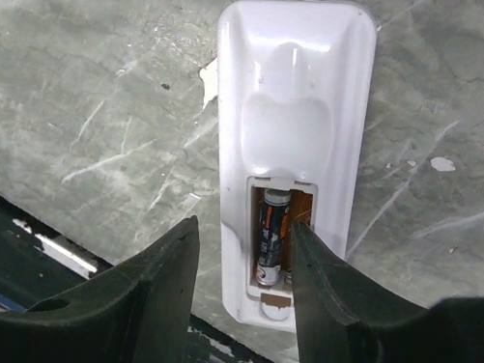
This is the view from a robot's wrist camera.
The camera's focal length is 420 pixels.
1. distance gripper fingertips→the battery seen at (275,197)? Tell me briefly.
I estimate 0.016 metres.
